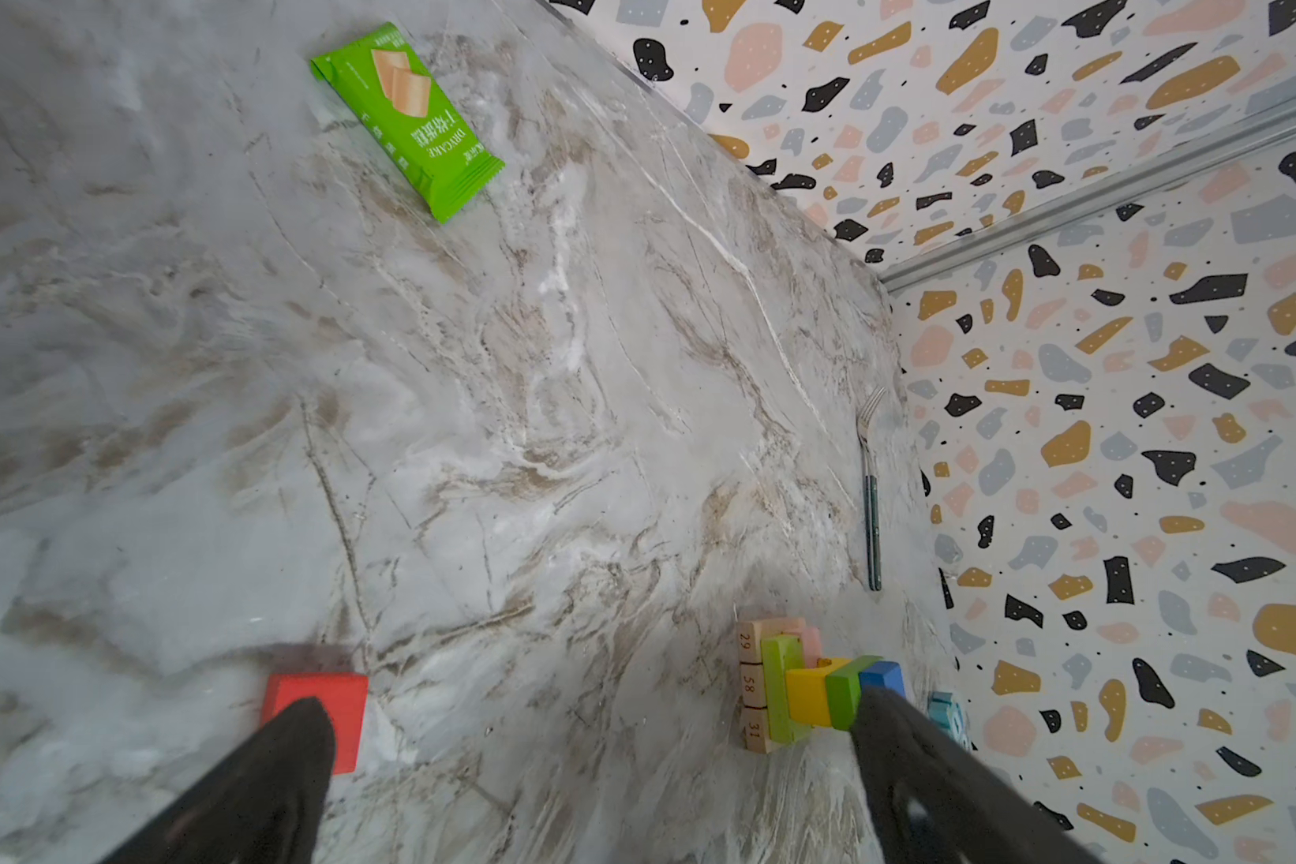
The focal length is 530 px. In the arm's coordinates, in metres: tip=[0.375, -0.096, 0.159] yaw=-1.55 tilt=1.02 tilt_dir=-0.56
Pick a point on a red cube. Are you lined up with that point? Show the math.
Red cube: pixel (340, 691)
Where the gripper would land if lowered straight down: (333, 679)
Error right in the image ~ 0.003 m
Error up in the image ~ -0.003 m
Image right, in the arm's axes = (cos(yaw), sin(yaw)) = (cos(-1.55), sin(-1.55)) = (0.021, -1.000)
Image up, in the arm's axes = (-sin(yaw), cos(yaw)) = (1.000, 0.021)
Move = error right * image right + error up * image up = 0.003 * (0.021, -1.000) + (-0.003) * (1.000, 0.021) = (-0.003, -0.003) m
Goal = tip + move = (0.375, -0.096) + (-0.003, -0.003) = (0.372, -0.099) m
Length of the move = sqrt((-0.003)**2 + (-0.003)**2) = 0.004 m
Lined up (within 0.02 m)? 0.004 < 0.02, so yes
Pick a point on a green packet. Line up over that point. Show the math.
Green packet: pixel (377, 73)
Where the gripper would land if lowered straight down: (333, 679)
Error right in the image ~ -0.018 m (measured in the arm's xy plane; from this camera angle, the point appears right of the landing spot)
Error up in the image ~ 0.247 m
Image right, in the arm's axes = (cos(yaw), sin(yaw)) = (cos(-1.55), sin(-1.55)) = (0.021, -1.000)
Image up, in the arm's axes = (-sin(yaw), cos(yaw)) = (1.000, 0.021)
Move = error right * image right + error up * image up = -0.018 * (0.021, -1.000) + 0.247 * (1.000, 0.021) = (0.247, 0.023) m
Goal = tip + move = (0.375, -0.096) + (0.247, 0.023) = (0.622, -0.073) m
Length of the move = sqrt(0.247**2 + 0.023**2) = 0.248 m
Lined up already (within 0.02 m)? 0.248 >= 0.02, so no
